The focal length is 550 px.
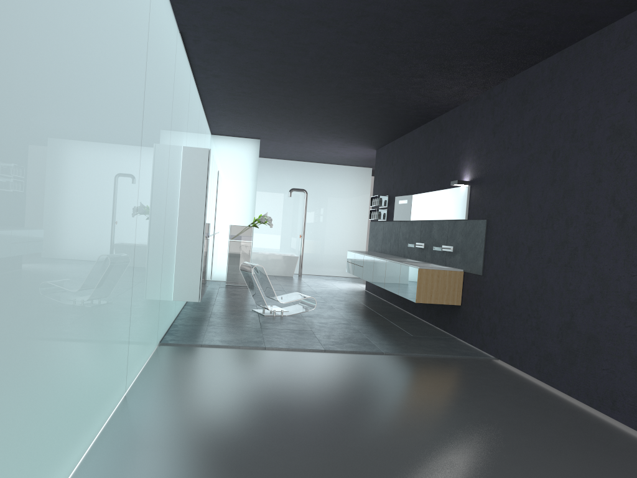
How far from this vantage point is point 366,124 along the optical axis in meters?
11.4

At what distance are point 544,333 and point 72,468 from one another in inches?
198

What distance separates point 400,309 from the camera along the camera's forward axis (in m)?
11.6

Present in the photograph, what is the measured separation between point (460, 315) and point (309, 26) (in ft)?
16.0

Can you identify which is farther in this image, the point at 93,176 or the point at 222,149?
the point at 222,149

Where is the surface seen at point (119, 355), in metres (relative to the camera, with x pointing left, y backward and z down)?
(1.59, -4.39, 0.83)

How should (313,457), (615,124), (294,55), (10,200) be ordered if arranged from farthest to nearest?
(294,55), (615,124), (313,457), (10,200)

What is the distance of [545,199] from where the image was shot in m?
6.43

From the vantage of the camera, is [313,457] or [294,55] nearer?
[313,457]

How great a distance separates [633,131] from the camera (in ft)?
16.6

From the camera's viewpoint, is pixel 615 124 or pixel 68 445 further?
pixel 615 124

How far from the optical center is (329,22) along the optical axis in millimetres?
5988

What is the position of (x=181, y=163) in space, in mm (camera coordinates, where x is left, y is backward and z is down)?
(1945, -7855, -1248)

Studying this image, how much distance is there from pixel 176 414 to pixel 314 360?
2438mm

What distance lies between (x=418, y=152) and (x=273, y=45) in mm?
5097

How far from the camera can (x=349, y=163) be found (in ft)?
59.3

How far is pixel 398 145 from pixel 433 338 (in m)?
5.66

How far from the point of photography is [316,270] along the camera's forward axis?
1864cm

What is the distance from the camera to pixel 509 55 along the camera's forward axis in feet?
21.7

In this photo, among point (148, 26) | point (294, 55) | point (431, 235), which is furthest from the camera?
point (431, 235)

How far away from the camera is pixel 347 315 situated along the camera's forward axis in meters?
10.1

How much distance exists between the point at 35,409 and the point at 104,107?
1836 millimetres

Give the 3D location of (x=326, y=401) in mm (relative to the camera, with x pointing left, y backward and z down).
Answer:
(-77, -5028, 1368)
